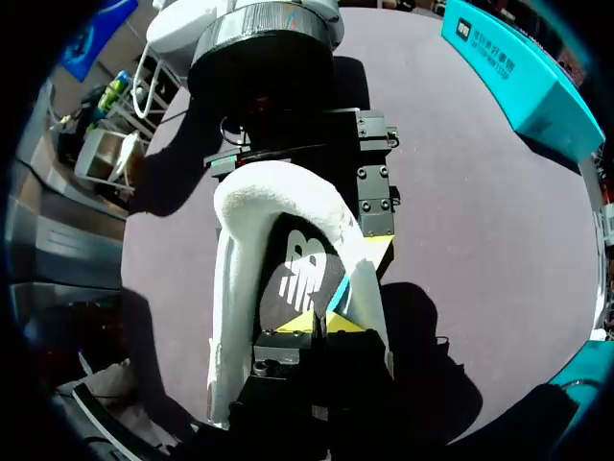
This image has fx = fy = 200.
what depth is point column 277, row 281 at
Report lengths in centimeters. Approx. 11.3 cm
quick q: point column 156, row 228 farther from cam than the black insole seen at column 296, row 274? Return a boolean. True
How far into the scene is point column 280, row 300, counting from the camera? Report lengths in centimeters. Approx. 11.1 cm
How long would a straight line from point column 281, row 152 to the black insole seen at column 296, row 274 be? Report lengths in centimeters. Approx. 7.7 cm
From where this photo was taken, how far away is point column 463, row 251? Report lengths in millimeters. Approx. 157 mm
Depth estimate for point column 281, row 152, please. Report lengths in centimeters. Approx. 12.2 cm
